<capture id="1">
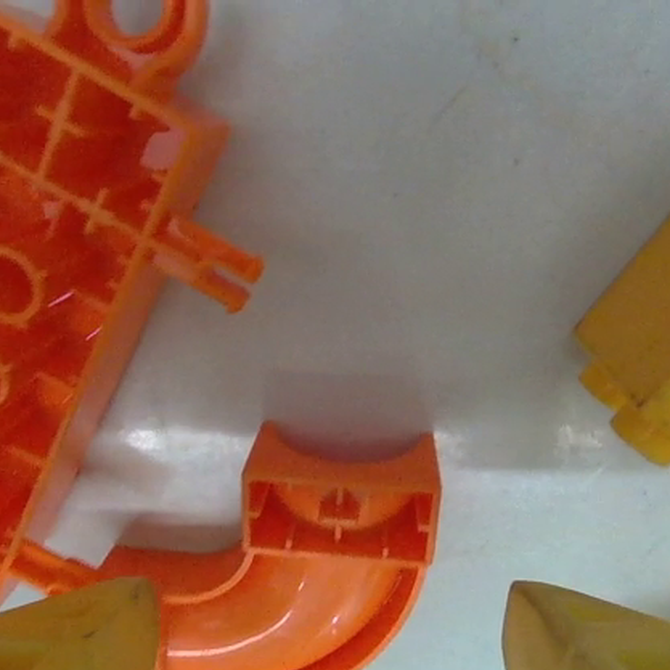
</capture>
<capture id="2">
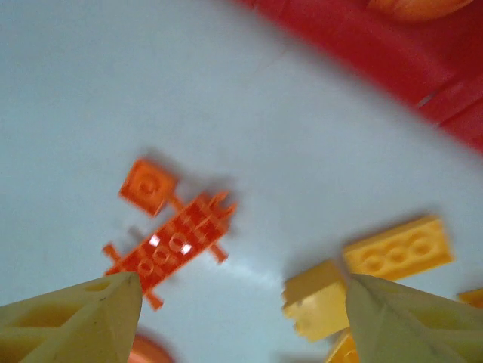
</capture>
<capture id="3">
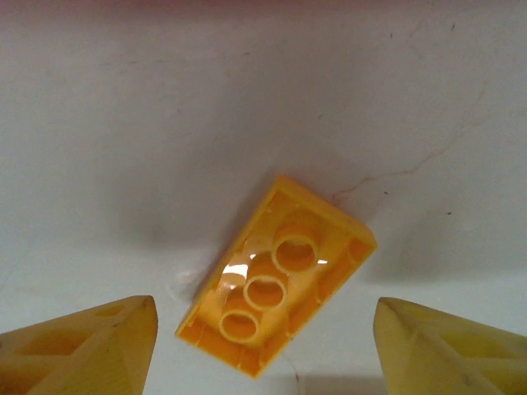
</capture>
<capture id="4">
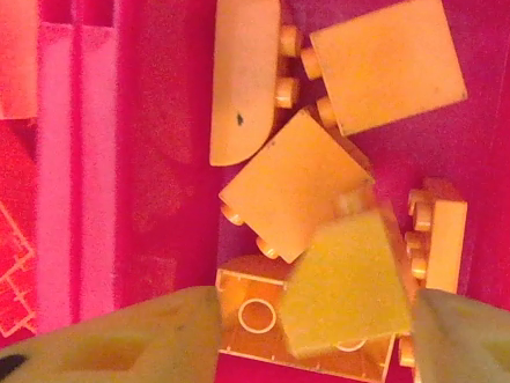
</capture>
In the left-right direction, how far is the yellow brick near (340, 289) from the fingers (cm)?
Right by 0.5 centimetres
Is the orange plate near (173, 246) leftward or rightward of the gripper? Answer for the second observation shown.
Left
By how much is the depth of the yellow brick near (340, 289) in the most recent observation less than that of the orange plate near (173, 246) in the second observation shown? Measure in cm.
9.9 centimetres
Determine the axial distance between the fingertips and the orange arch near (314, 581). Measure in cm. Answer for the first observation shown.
1.7 centimetres
